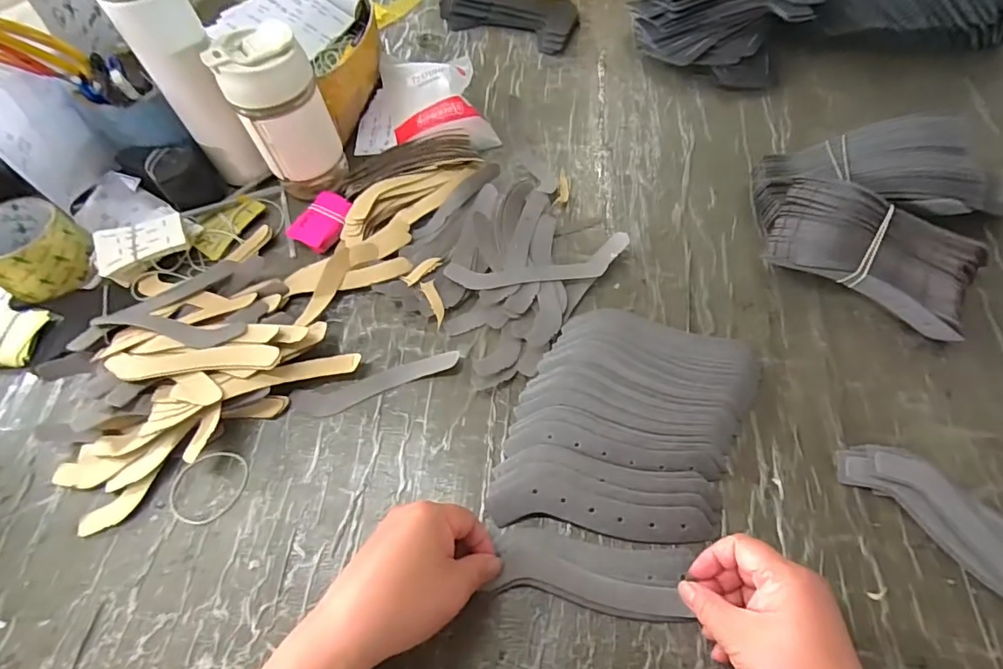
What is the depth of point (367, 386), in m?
0.45
